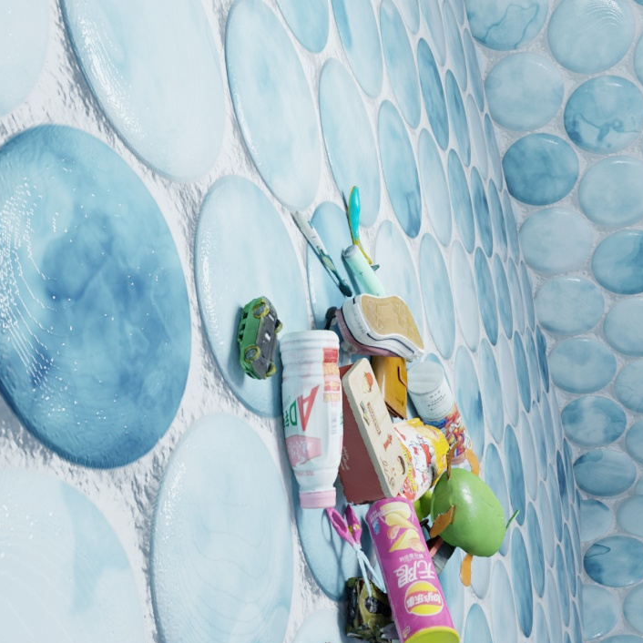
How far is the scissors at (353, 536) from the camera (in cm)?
102.3
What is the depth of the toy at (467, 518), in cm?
129.9
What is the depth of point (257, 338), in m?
0.852
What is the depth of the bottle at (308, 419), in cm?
94.4
